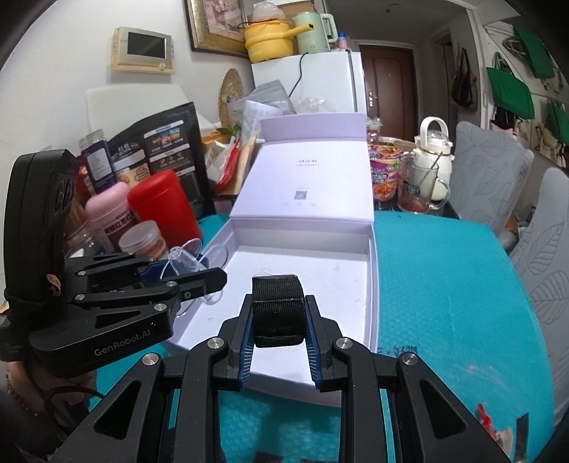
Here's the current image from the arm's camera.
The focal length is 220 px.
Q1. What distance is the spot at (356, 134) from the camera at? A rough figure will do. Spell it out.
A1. three hundred eighty-eight millimetres

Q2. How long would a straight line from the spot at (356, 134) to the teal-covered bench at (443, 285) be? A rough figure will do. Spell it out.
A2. three hundred twenty-five millimetres

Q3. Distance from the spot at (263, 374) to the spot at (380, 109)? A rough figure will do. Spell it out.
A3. three thousand nine hundred fifty-nine millimetres

